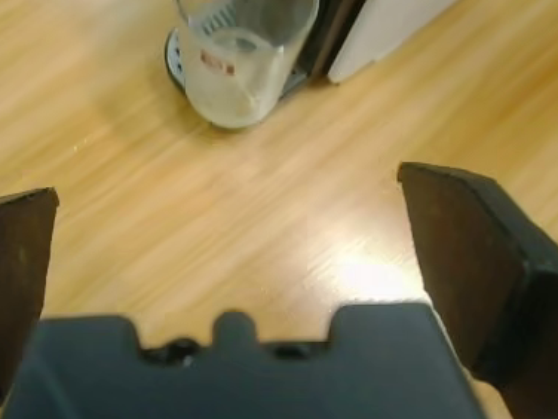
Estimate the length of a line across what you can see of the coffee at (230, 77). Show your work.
Real size: about 5.7 cm
Endpoints: (189, 84), (287, 69)
Apparent size = sqrt((287 - 189)^2 + (84 - 69)^2) = 99 px
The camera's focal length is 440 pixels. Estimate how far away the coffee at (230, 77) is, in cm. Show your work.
Depth = focal length * real size / apparent size = 440 * 5.7 / 99 = 25.3 cm
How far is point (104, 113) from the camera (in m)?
0.310
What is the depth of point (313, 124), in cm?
32.1
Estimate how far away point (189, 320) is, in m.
0.285
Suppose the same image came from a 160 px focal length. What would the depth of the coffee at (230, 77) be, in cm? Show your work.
Depth = focal length * real size / apparent size = 160 * 5.7 / 99 = 9.2 cm
